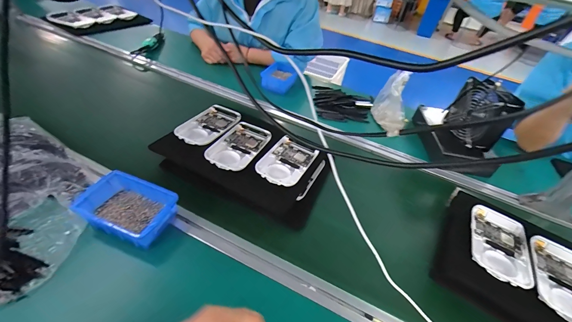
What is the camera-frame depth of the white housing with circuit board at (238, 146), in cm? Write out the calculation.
Edge pixels: (218, 167), (259, 127)
Actual size parallel to the image plane ≈ 13.2 cm
Apparent size = √((259 - 218)² + (167 - 127)²) = 57 px
Focal length ≈ 270 px
Depth = focal length × actual size / apparent size = 270 × 13.2 / 57 = 62.5 cm
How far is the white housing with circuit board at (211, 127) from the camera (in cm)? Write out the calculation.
Edge pixels: (184, 142), (236, 111)
Actual size parallel to the image plane ≈ 14.7 cm
Apparent size = √((236 - 184)² + (142 - 111)²) = 61 px
Depth = focal length × actual size / apparent size = 270 × 14.7 / 61 = 65.1 cm
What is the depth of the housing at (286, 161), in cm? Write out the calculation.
Edge pixels: (255, 169), (319, 151)
Actual size parallel to the image plane ≈ 14.9 cm
Apparent size = √((319 - 255)² + (169 - 151)²) = 66 px
Depth = focal length × actual size / apparent size = 270 × 14.9 / 66 = 61.0 cm
